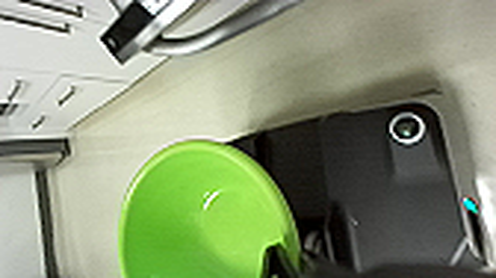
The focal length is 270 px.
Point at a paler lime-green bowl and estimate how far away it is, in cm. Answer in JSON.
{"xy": [205, 217], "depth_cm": 20.3}
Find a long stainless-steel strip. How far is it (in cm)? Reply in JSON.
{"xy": [75, 13], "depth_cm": 84.1}
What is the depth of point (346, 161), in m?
0.565
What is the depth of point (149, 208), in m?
0.193
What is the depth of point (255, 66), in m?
1.058
